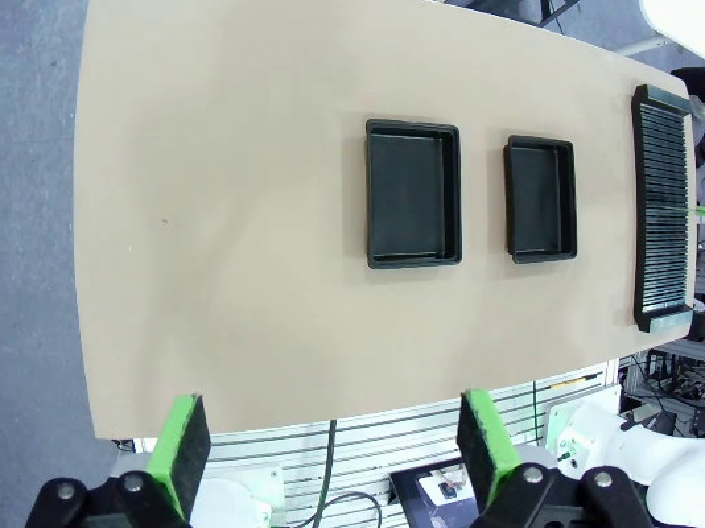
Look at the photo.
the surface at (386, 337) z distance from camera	65cm
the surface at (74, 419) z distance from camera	130cm
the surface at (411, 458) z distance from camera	84cm
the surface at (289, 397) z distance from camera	61cm
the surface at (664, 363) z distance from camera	191cm
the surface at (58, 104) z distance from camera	119cm
